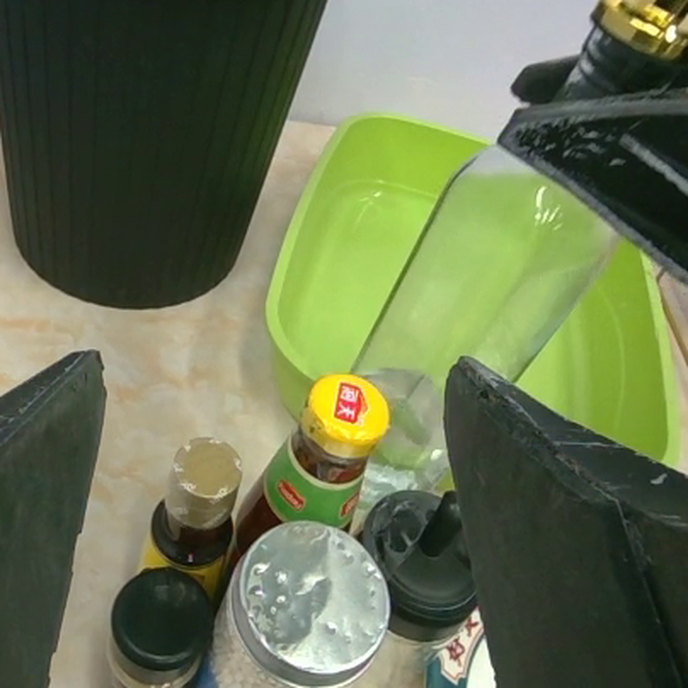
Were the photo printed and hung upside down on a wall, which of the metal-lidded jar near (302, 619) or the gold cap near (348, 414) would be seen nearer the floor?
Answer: the gold cap
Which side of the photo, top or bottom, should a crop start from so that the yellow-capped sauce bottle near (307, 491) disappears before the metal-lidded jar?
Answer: top
